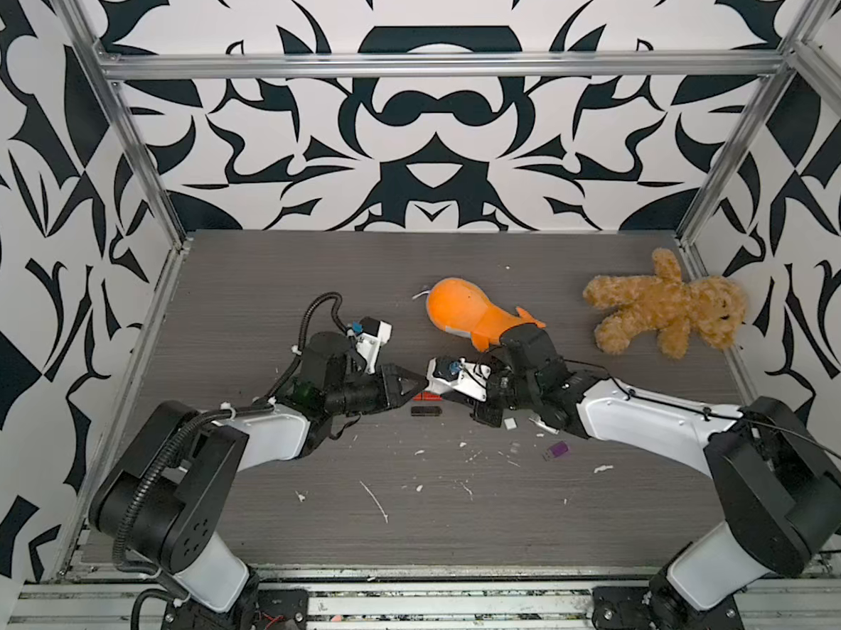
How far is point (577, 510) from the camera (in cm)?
85.2
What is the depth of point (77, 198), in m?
0.907
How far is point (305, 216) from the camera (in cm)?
122.6
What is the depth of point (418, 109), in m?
1.038
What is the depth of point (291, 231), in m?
1.240
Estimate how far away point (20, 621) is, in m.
0.765
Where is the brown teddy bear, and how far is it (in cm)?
(710, 310), 100.0 cm
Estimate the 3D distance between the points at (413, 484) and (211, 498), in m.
0.467
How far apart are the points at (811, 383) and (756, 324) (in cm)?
16.7
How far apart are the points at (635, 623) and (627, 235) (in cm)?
81.1
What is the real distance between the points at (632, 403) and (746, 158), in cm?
75.1
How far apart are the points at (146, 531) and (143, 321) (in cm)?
77.7
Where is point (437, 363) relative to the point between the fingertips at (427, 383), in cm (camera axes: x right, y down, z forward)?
1.1, -4.7, -10.4
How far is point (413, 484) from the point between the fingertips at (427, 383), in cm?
16.6
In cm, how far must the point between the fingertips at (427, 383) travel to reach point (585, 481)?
30.3
